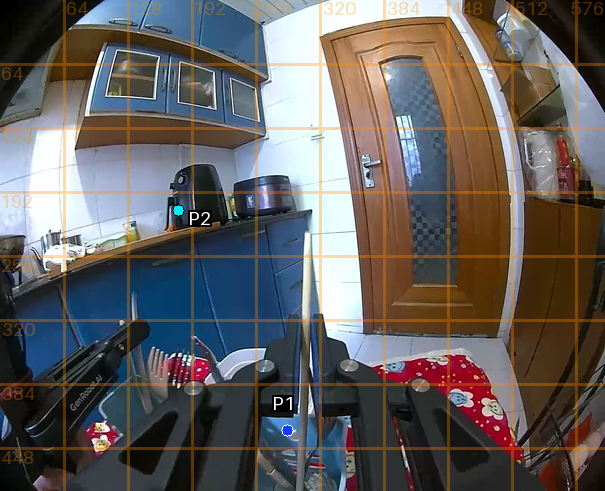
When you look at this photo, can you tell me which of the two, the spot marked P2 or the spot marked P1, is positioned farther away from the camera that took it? the spot marked P2
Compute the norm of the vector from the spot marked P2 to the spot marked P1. around 3.3 feet
